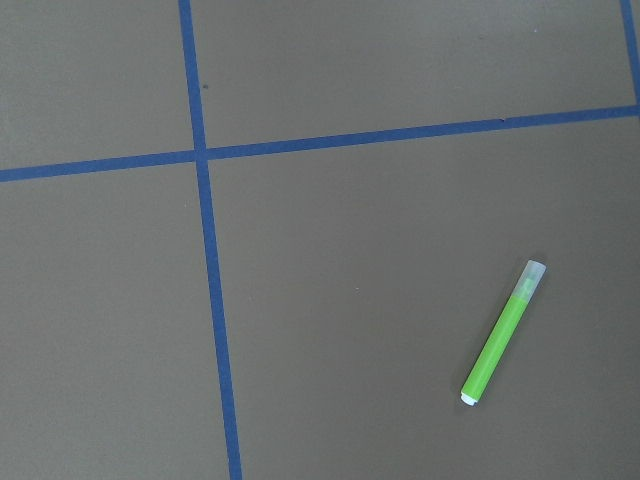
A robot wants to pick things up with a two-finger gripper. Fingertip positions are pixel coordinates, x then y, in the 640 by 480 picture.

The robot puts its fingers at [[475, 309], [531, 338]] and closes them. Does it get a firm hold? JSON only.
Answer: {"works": true}

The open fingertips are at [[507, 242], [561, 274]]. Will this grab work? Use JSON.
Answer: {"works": false, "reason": "off_balance"}

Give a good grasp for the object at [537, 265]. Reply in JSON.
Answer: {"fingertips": [[481, 320], [517, 341]]}

